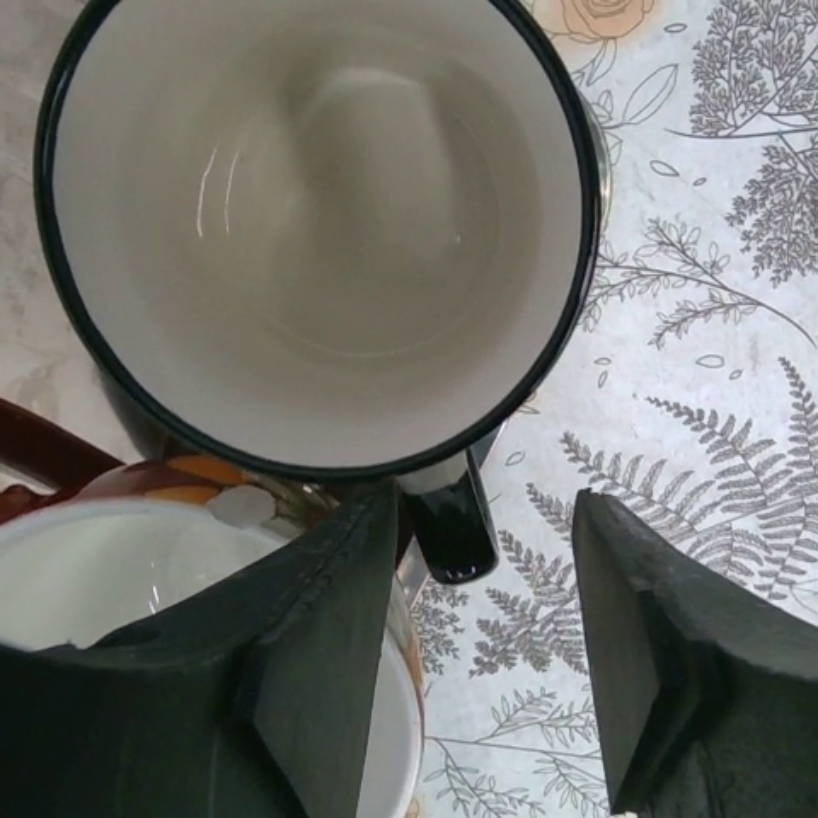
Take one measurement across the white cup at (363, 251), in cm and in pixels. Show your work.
Real size: about 8.7 cm
Edges: (36, 142), (573, 322)
Apparent size = sqrt((573 - 36)^2 + (322 - 142)^2) = 566 px
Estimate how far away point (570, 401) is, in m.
0.227
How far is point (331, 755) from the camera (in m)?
0.088
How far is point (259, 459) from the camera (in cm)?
12.5
